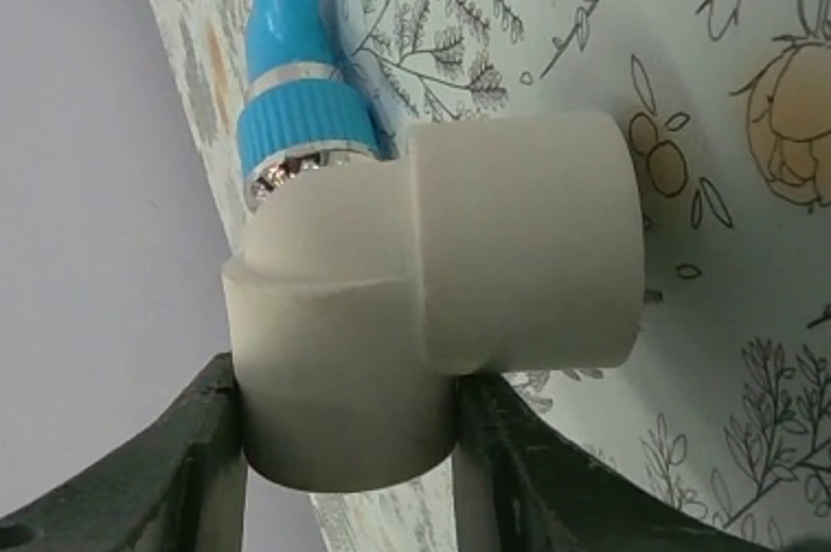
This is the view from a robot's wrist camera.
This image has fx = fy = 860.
[request] Checking alignment with the white plastic fitting at [481, 253]: does the arm go left or right?
[reply] right
